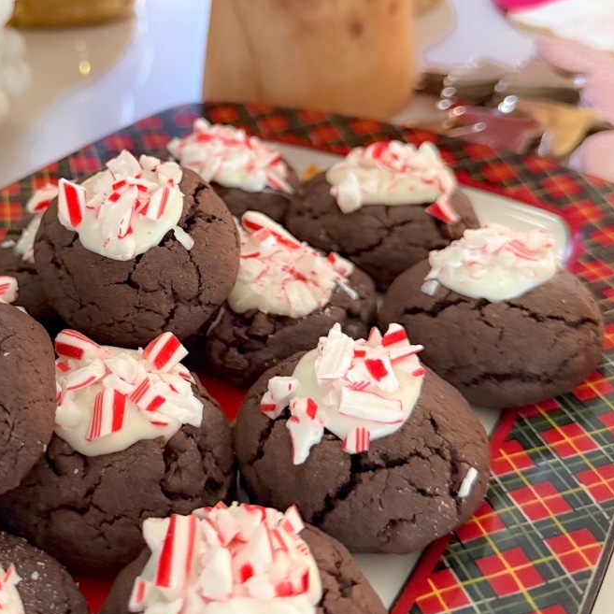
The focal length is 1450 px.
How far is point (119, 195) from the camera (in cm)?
40.3
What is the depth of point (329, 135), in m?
0.545
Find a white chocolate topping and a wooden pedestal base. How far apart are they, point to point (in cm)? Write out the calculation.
White chocolate topping: at (227, 583), depth ≈ 30.5 cm
Wooden pedestal base: at (310, 36), depth ≈ 59.1 cm
Offset across the image ≈ 15.9 cm
Depth offset = 59.1 - 30.5 = 28.6 cm
Distance = √(offset across the image² + depth offset²) = √(15.9² + 28.6²) = 32.7 cm
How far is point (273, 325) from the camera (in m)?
0.416
